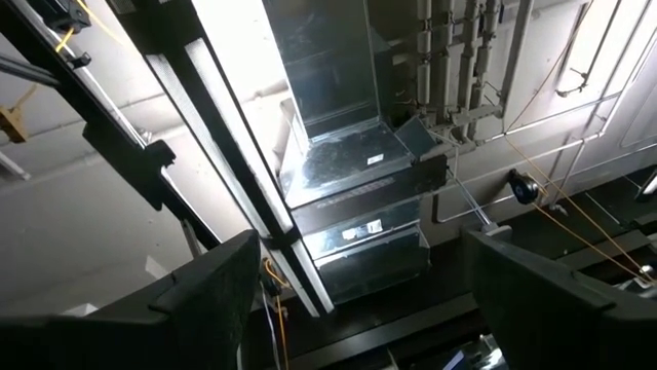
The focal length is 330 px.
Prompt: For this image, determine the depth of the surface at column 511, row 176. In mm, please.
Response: Roughly 3536 mm

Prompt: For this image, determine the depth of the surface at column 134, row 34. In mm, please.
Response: Roughly 1036 mm

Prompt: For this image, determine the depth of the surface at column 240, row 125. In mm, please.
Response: Roughly 1395 mm

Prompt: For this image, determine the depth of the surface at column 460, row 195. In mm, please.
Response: Roughly 3543 mm

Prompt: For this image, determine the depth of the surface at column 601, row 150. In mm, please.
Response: Roughly 3640 mm

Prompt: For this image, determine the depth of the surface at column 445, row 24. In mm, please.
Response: Roughly 2032 mm

